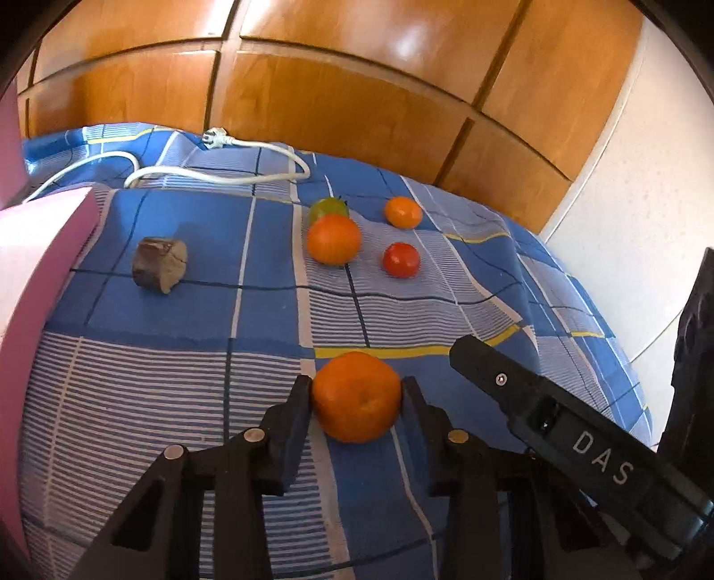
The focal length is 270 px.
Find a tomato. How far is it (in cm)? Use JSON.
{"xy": [400, 260], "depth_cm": 20.6}
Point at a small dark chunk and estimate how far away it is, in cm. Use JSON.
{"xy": [159, 258], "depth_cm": 11.9}
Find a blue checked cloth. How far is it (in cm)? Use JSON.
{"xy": [134, 371], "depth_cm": 9.8}
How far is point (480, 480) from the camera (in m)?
0.056
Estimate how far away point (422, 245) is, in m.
0.265
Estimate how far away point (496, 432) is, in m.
0.141
